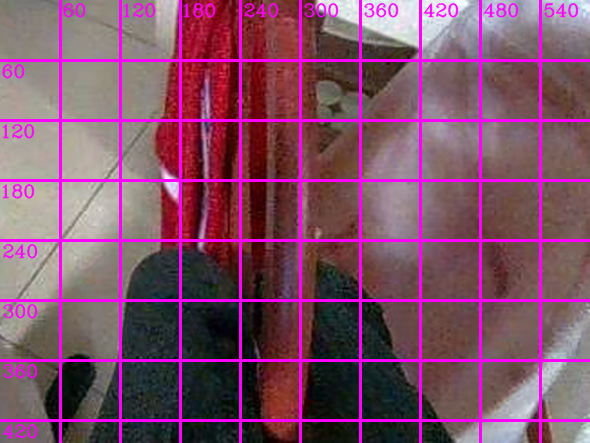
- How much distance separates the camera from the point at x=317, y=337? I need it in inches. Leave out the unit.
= 2.9
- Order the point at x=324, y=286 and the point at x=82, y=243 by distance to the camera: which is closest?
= point at x=324, y=286
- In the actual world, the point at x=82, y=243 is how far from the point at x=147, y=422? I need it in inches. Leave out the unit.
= 37.9
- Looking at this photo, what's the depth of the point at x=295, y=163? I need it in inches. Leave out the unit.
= 2.6
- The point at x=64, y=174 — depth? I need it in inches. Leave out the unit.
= 40.0
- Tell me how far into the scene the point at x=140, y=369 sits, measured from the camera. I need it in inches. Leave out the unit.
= 2.7
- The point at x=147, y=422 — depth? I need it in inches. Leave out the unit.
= 2.5
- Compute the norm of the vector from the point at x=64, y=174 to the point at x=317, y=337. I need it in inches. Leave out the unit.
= 39.5
